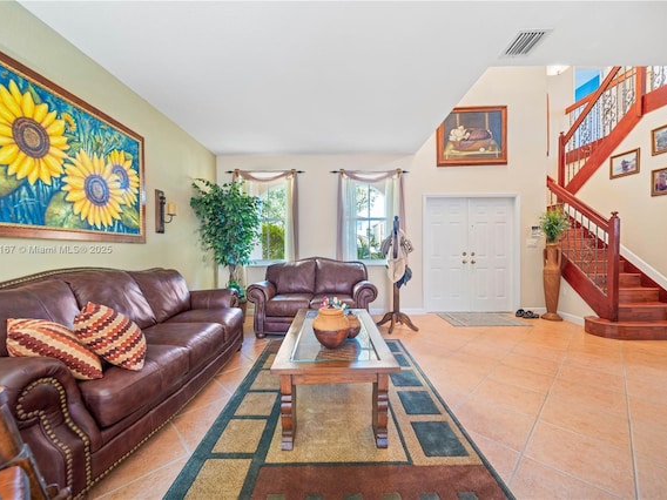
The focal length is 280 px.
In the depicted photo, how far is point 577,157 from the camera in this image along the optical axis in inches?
215

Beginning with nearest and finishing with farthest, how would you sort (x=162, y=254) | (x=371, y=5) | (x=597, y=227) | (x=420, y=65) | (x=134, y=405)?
1. (x=134, y=405)
2. (x=371, y=5)
3. (x=420, y=65)
4. (x=162, y=254)
5. (x=597, y=227)

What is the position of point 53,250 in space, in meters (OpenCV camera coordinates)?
(-2.03, 0.00, 2.08)

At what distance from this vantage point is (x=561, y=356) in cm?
291

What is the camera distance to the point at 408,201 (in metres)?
4.81

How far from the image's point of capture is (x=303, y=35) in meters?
2.10

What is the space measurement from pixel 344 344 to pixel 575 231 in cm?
475

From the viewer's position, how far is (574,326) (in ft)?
13.0

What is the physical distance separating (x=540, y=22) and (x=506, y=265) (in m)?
3.74

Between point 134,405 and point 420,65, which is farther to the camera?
point 420,65

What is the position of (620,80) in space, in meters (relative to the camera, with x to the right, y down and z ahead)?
(4.73, -2.79, 4.61)

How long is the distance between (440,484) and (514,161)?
501 centimetres

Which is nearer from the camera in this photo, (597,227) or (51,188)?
(51,188)

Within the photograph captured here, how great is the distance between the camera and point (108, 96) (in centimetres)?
257

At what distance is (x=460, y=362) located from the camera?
280cm

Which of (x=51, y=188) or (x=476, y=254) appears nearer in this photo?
(x=51, y=188)

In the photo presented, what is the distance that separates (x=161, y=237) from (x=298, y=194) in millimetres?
2197

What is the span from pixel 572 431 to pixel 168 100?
443cm

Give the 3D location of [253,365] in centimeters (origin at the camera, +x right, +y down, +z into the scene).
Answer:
(-78, 113, 277)

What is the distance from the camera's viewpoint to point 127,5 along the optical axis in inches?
72.1

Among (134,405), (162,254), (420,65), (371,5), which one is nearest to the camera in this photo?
(134,405)

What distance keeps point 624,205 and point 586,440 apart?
14.5 feet

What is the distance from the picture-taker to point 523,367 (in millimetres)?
2647
